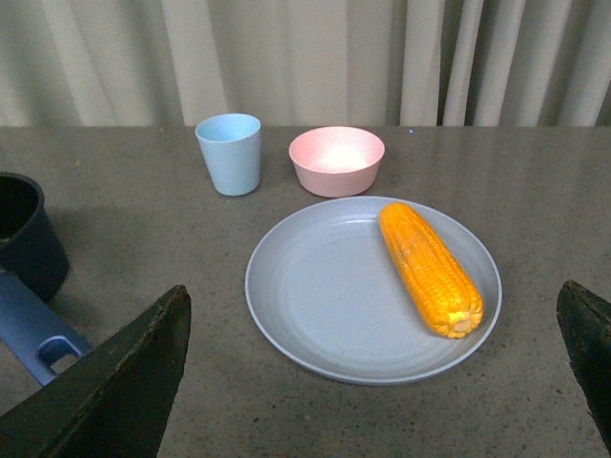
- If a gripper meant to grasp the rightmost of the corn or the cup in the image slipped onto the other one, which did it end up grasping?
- the cup
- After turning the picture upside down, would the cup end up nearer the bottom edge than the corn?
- yes
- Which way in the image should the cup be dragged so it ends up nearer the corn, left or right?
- right
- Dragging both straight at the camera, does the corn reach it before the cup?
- yes
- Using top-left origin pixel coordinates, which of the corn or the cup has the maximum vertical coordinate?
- the corn
